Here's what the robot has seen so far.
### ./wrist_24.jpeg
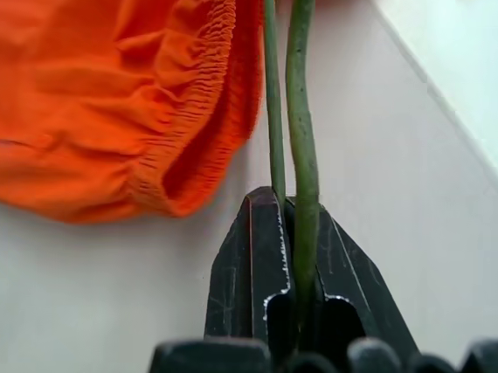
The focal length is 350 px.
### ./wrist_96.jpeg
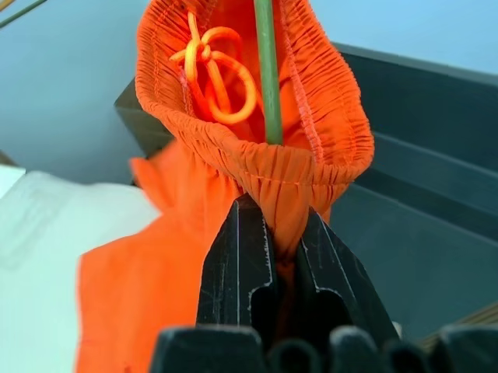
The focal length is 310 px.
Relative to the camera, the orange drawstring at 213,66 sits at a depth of 126 millimetres.
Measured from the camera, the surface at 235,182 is 101 millimetres away.
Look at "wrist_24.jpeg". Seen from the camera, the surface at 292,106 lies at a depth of 68 millimetres.
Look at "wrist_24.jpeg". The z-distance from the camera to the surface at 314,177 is 66 millimetres.
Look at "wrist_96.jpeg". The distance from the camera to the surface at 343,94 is 124 millimetres.
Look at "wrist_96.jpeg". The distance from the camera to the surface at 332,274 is 63 millimetres.
